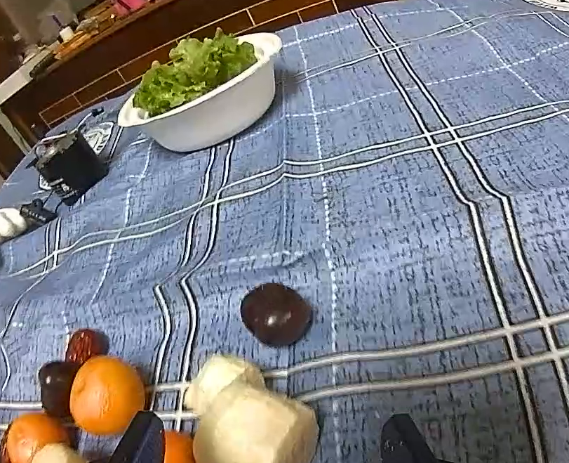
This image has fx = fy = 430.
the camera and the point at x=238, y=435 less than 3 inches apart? No.
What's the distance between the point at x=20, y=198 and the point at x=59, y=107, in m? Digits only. 0.882
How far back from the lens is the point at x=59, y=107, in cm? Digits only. 119.9
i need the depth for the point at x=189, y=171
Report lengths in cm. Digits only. 33.3
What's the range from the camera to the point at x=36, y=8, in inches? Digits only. 46.4
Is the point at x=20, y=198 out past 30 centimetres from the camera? Yes.
